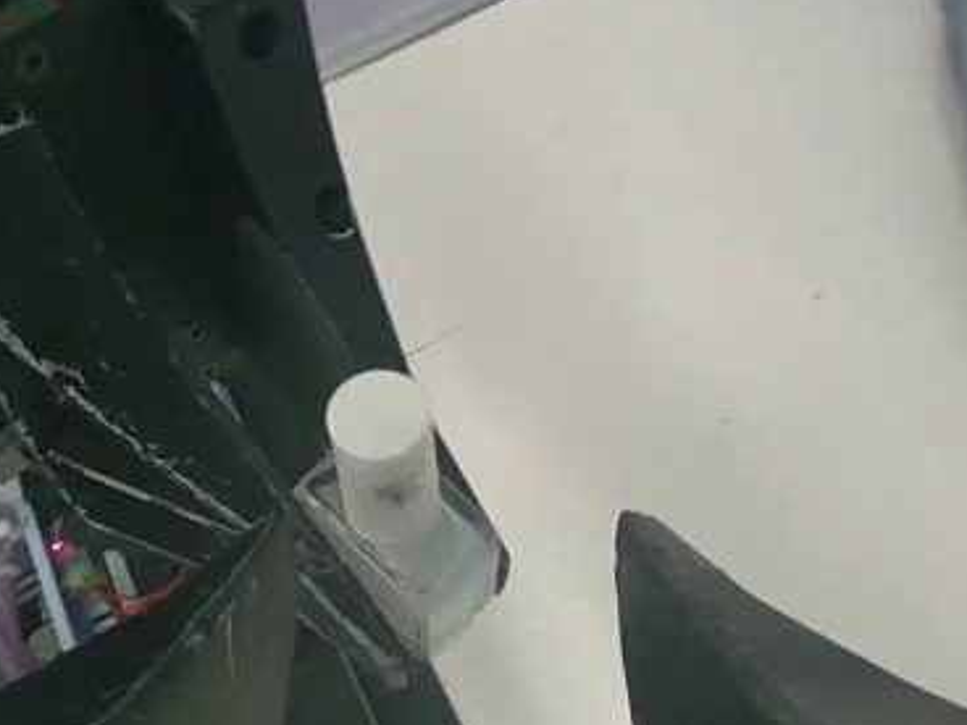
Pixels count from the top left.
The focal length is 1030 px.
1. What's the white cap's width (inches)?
0.6 inches.
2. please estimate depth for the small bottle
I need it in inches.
6.5 inches.
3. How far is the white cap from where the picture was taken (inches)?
5.9 inches.
